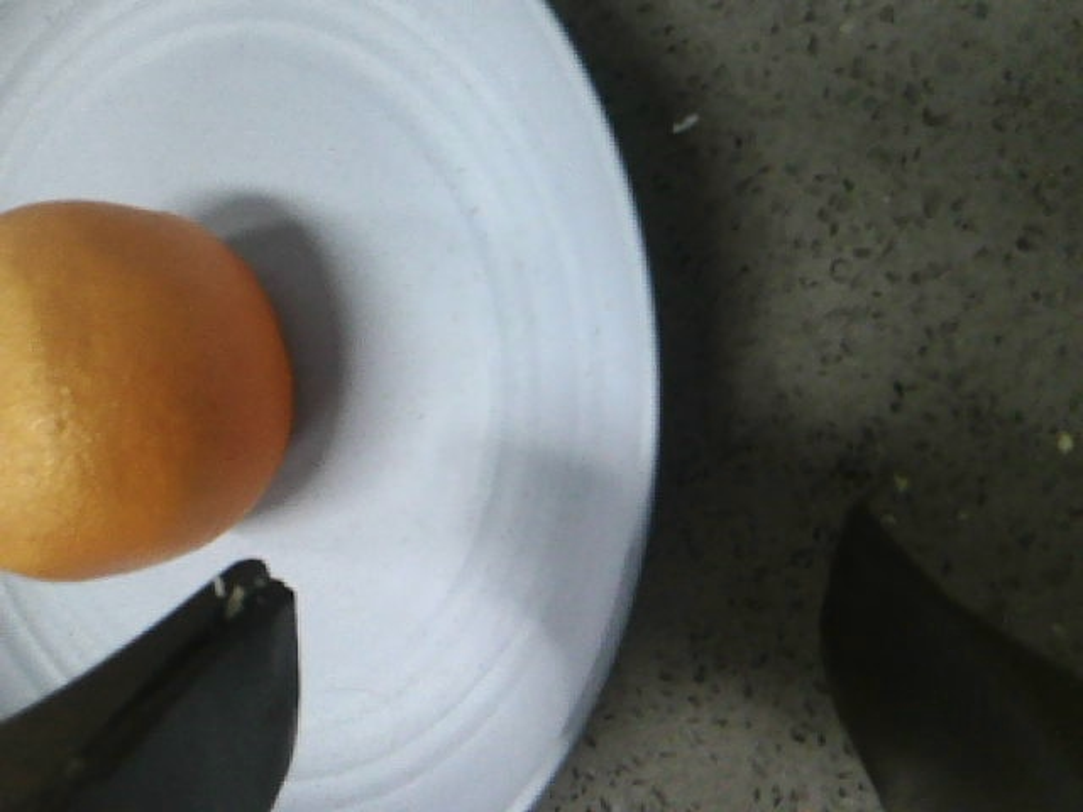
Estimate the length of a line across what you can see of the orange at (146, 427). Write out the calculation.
Actual size ≈ 6.6 cm
Endpoints: (146, 210), (146, 564)
Apparent size = 564 − 210 = 354 px
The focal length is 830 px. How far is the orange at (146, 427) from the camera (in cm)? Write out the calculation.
Depth = focal length × actual size / apparent size = 830 × 6.6 / 354 = 15.5 cm
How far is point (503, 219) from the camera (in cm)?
16.2
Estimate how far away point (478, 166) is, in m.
0.16
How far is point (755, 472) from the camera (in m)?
0.15
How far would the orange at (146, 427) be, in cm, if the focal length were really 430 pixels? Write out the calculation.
Depth = focal length × actual size / apparent size = 430 × 6.6 / 354 = 8.0 cm
